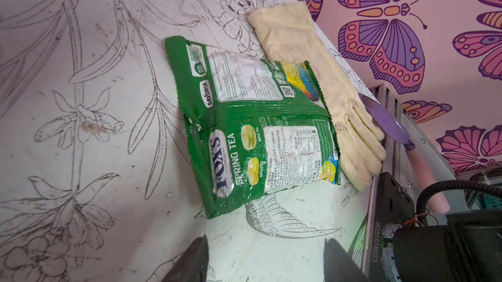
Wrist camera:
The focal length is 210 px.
Q1. Tell me the up/down offset of the green-and-yellow bag @ <255, 127> relative to the end effector's line of sight in the wrist image. Answer in inches.
A1. Offset is 0.7 inches up.

Q2. Is the purple scoop @ <389, 126> located on the left relative to the gripper in this image? Answer yes or no.
A2. No.

Q3. Camera-to-green-and-yellow bag @ <255, 127> range? Answer in inches.
A3. 6.2 inches or so.

Q4. From the tips of the fingers, how far forward along the approach axis is the purple scoop @ <389, 126>? Answer in inches.
A4. Around 9.1 inches forward.

